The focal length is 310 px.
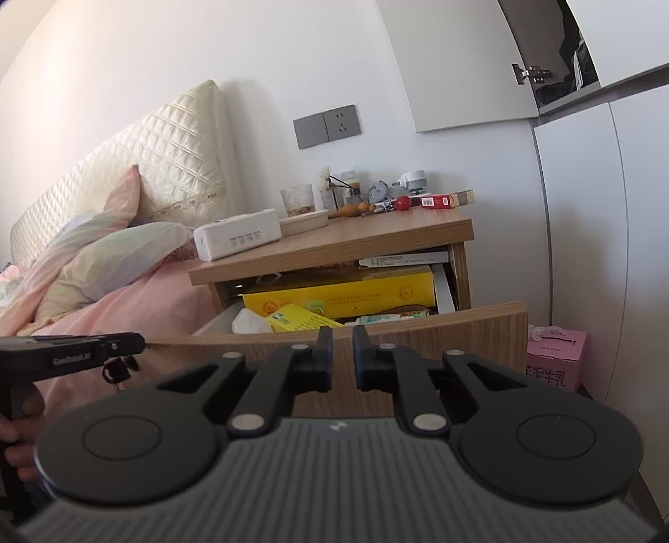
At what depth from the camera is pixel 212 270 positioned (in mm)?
414

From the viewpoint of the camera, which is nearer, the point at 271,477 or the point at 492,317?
the point at 271,477

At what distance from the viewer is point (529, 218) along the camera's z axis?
2.356 ft

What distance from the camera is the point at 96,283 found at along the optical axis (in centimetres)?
43.3

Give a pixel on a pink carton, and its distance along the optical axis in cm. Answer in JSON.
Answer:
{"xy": [554, 359], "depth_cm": 49.8}

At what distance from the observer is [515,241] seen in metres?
0.742

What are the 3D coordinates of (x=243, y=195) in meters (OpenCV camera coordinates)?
(-0.271, -0.177, 0.838)

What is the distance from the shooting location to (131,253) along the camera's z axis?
0.491 meters

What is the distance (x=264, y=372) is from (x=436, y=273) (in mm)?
346

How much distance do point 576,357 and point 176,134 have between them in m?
1.094

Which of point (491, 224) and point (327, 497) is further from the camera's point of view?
point (491, 224)

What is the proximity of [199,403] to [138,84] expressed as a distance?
1230 mm

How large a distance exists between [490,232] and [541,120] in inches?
13.39

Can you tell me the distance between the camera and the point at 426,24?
0.619 metres

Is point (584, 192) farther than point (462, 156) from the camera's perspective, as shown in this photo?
No

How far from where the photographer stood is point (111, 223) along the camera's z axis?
2.014ft

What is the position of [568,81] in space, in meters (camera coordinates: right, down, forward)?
(0.552, -0.429, 0.507)

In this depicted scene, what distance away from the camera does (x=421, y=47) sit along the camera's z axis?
0.644 meters
